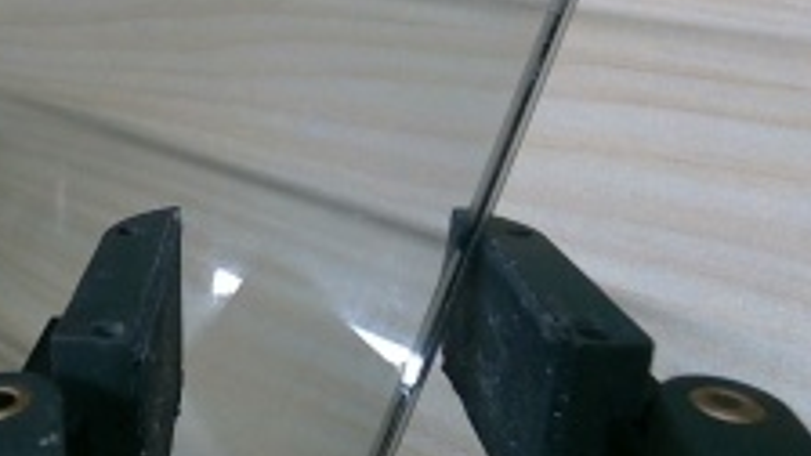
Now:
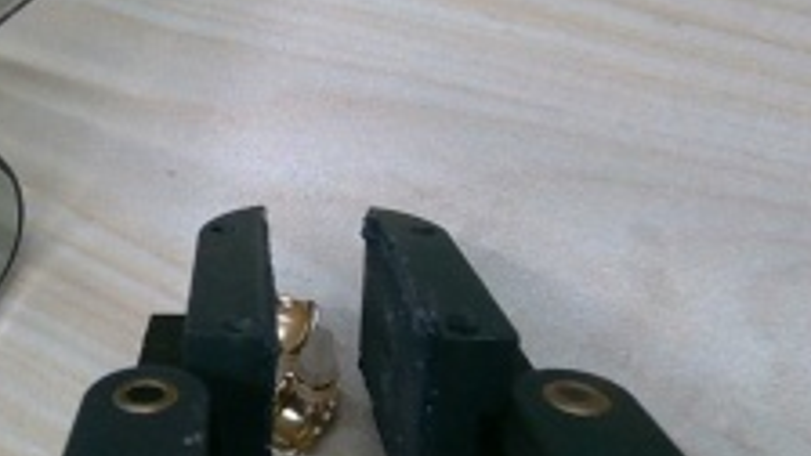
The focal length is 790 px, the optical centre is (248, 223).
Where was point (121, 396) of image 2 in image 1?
on the gripper
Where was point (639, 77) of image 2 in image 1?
out of view
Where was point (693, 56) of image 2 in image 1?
out of view
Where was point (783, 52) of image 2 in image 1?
out of view
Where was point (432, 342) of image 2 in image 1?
on the gripper
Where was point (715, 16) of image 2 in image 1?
out of view
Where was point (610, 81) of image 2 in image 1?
out of view
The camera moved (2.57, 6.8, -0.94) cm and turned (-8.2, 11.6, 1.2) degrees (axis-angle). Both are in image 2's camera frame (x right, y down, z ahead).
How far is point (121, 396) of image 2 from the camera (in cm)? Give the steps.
In image 1: it moves with the camera, so can't triangulate
Depth by eye ≈ 6.9 cm
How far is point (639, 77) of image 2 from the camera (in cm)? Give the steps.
In image 1: out of view, so can't triangulate
Depth by eye ≈ 12.6 cm
